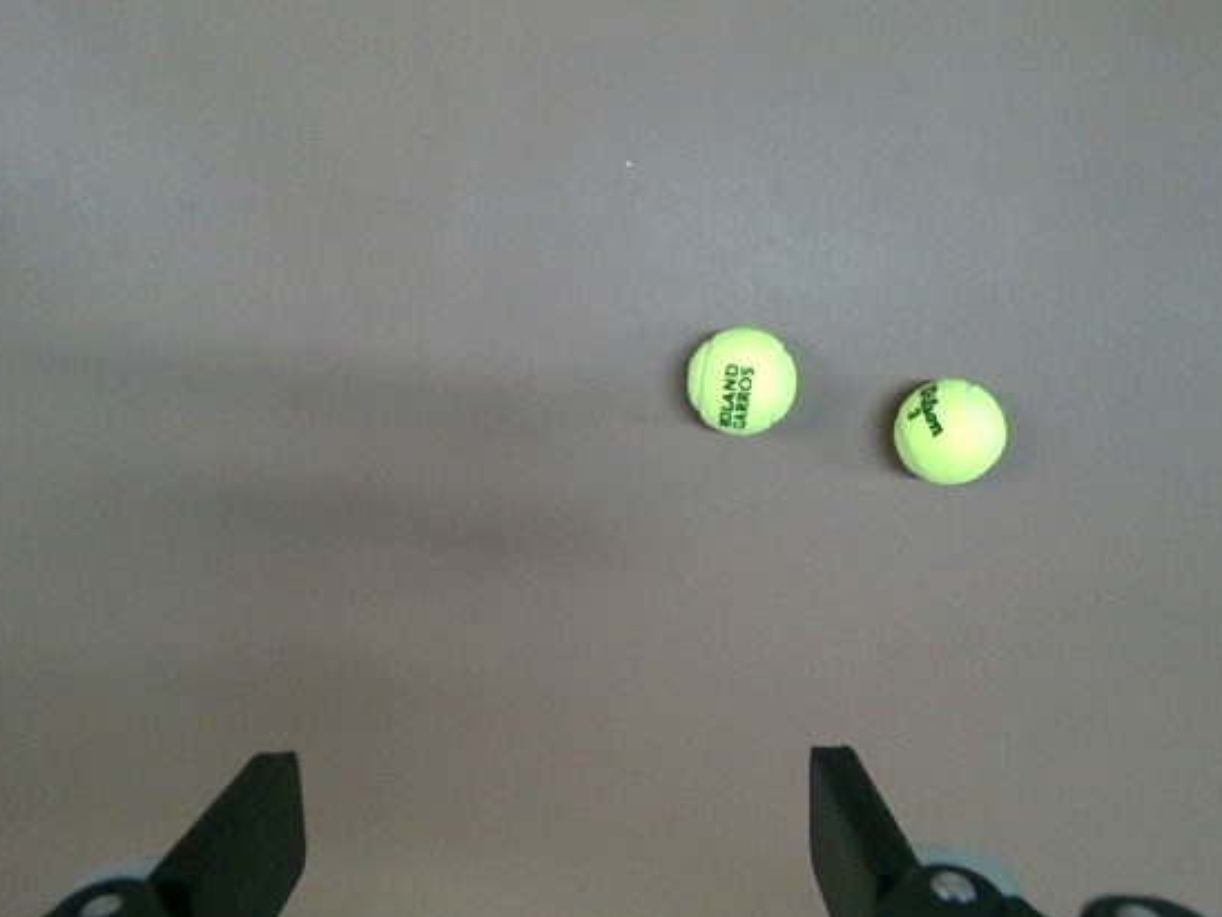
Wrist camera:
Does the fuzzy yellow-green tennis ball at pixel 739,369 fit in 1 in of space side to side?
No
